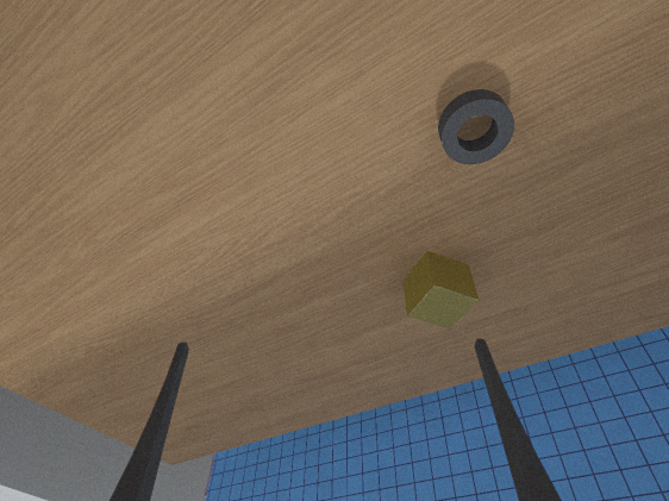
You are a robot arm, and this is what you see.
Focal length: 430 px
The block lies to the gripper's right.
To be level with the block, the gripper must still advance 21.6 centimetres.
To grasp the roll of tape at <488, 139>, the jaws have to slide right.
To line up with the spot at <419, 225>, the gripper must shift right.
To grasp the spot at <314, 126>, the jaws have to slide left.
